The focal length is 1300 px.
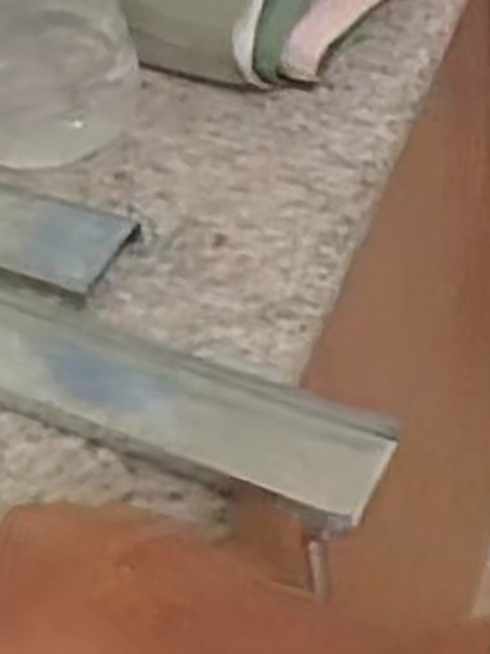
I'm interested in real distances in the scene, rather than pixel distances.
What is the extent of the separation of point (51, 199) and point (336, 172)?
11.0 cm

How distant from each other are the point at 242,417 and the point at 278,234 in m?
0.087

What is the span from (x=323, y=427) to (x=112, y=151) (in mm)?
162

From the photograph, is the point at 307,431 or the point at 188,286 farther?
the point at 188,286

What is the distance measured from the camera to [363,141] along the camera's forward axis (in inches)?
20.10

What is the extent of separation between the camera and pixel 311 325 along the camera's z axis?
0.457 meters

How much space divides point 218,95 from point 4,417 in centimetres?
16.8

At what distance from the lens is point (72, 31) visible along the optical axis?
535 millimetres

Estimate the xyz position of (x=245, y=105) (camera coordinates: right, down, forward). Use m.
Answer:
(0.000, -0.091, 0.530)

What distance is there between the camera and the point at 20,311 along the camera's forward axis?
46.8 centimetres

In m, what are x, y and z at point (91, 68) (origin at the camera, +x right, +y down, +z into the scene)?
(-0.064, -0.107, 0.533)

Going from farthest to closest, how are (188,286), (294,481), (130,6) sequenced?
(130,6) > (188,286) > (294,481)

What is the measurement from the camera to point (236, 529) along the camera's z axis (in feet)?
1.375

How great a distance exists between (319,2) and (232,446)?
0.696ft

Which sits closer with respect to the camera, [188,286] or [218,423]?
[218,423]

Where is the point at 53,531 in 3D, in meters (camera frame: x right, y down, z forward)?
(-0.050, 0.053, 0.351)

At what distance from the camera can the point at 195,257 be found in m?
0.481

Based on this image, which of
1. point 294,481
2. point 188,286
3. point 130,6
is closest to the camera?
point 294,481

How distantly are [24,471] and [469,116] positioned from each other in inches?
19.39

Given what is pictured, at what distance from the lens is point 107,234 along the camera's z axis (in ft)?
1.586

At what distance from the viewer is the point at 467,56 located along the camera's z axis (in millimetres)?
791

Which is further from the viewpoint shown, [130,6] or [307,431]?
[130,6]

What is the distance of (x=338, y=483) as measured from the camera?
0.411m
